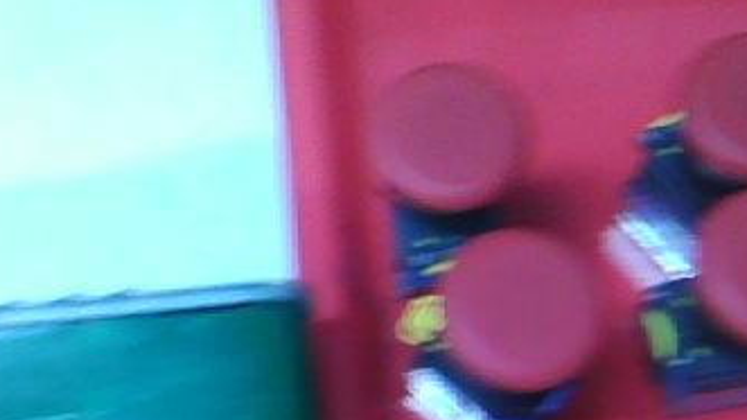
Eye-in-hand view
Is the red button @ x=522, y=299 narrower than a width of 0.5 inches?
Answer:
no
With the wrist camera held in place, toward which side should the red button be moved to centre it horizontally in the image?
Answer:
left
